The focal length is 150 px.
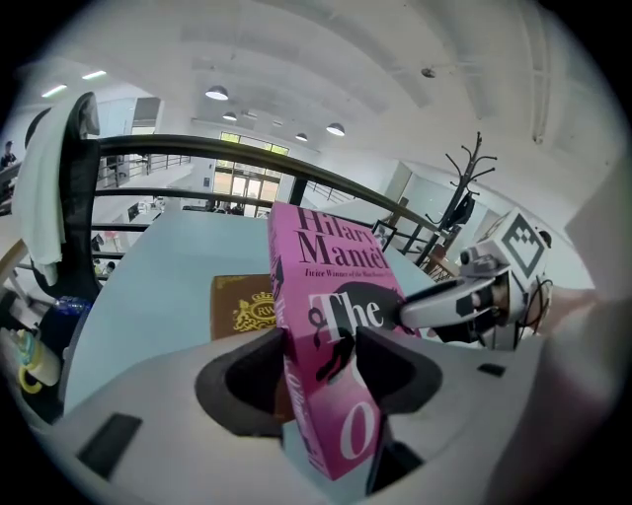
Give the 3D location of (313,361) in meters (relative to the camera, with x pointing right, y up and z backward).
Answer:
(-0.003, -0.071, -0.084)

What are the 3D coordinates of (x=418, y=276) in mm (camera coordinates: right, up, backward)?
(516, -124, -675)

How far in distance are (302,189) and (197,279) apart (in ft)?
2.029

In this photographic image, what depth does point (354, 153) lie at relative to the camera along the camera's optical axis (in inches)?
184.41

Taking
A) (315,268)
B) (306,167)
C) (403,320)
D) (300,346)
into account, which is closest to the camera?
(300,346)

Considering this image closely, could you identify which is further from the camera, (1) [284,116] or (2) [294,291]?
(1) [284,116]

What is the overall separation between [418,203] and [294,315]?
5.552 m

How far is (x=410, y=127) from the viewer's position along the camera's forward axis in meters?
2.732

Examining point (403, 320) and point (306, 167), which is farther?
point (306, 167)

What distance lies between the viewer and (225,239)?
397 millimetres

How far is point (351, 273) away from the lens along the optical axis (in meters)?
0.129

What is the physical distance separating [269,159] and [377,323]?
0.673m

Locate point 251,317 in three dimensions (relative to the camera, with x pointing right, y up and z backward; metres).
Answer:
(-0.097, -0.096, -0.199)

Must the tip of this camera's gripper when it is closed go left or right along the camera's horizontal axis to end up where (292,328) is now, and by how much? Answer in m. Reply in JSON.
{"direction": "left", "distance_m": 0.024}

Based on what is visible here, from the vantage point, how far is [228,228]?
452mm

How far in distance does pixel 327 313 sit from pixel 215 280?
22.5 cm

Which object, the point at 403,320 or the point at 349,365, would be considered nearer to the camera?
the point at 349,365

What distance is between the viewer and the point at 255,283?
25.3cm

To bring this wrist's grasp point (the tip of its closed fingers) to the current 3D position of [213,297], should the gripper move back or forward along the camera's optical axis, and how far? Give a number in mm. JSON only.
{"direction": "forward", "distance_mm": 94}

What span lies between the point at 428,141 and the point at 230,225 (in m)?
4.263

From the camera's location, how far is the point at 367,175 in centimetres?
438.1

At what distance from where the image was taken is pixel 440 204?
3637mm

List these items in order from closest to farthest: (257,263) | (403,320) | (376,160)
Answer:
(403,320) < (257,263) < (376,160)

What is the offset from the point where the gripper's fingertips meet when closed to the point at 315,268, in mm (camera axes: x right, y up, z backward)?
(-10, 41, -6)

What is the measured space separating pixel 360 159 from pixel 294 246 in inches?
221.38

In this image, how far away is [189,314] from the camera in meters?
0.188

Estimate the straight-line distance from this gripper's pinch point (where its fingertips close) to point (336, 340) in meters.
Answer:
0.018
